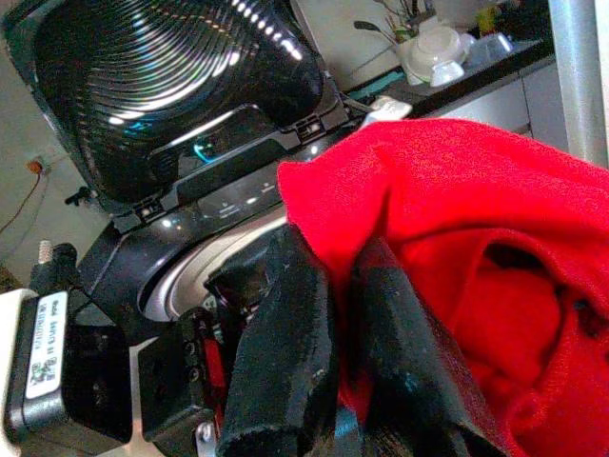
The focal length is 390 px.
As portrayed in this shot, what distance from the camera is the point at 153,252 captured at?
749 mm

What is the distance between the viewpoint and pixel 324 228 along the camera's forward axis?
82 millimetres

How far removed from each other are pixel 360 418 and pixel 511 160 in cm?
7.6

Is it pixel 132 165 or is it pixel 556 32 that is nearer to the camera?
pixel 556 32

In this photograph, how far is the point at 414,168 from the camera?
0.096 metres

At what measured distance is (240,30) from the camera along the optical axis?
24.22 inches

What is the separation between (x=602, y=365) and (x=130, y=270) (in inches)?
29.28

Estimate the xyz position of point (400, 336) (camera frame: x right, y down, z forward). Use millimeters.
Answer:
(15, 18, 61)

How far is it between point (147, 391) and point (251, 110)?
590 mm

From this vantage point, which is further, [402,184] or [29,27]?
[29,27]

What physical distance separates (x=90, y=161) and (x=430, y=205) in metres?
0.737

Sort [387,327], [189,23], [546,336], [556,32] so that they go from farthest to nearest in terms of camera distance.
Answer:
1. [189,23]
2. [556,32]
3. [546,336]
4. [387,327]

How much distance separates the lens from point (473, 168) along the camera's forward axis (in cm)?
9.8

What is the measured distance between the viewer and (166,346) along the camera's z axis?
0.454 feet

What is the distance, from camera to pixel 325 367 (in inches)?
2.29

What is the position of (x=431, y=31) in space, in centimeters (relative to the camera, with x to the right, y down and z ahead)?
(33.4, -50.1, 100.2)

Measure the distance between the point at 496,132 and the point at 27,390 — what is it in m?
0.136

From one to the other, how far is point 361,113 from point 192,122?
29.5 cm

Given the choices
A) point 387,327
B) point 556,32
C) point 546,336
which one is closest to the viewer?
point 387,327

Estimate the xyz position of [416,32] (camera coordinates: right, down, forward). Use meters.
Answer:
(0.337, -0.571, 1.147)

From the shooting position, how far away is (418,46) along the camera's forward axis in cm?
100.0

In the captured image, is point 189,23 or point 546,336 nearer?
point 546,336

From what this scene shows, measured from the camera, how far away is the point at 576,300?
0.307ft
